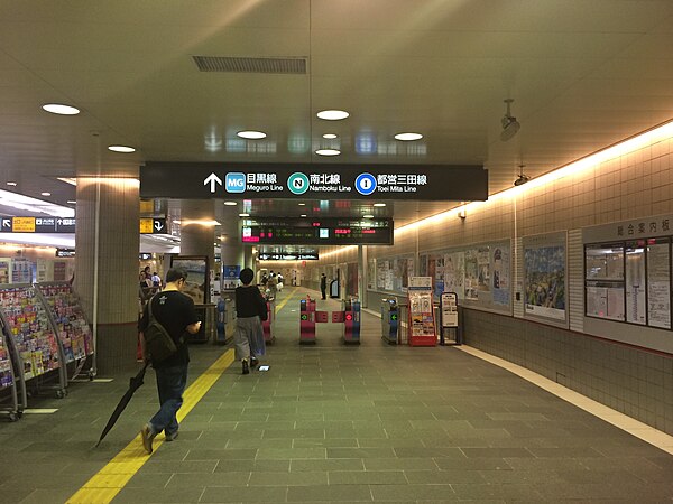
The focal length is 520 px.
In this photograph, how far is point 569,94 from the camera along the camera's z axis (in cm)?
449

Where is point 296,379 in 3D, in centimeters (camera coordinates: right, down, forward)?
(-59, 189, 777)

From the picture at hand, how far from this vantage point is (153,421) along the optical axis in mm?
4613

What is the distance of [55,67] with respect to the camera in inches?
155

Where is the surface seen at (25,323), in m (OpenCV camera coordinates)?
(-3.69, 0.84, 6.20)

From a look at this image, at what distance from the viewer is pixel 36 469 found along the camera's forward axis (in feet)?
13.6

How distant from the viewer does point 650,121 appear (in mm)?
5195

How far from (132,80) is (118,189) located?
15.2ft

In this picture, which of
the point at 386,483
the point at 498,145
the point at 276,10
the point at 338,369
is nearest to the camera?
the point at 276,10

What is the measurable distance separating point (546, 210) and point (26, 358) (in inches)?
289

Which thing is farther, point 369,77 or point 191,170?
point 191,170

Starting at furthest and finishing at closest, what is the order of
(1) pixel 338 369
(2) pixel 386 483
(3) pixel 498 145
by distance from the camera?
(1) pixel 338 369
(3) pixel 498 145
(2) pixel 386 483

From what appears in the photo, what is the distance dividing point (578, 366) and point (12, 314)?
7044 mm

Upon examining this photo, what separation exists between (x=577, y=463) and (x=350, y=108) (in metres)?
3.67

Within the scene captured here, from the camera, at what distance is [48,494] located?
370 cm

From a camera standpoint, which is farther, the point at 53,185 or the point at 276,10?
the point at 53,185

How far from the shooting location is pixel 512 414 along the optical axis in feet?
19.2

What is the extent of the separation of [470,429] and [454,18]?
154 inches

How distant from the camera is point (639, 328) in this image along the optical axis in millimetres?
5652

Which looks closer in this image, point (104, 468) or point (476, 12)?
point (476, 12)

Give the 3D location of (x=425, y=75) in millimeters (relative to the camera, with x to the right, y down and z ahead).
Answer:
(698, -1383, 4090)

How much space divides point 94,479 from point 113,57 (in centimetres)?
314

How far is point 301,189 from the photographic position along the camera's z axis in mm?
6523
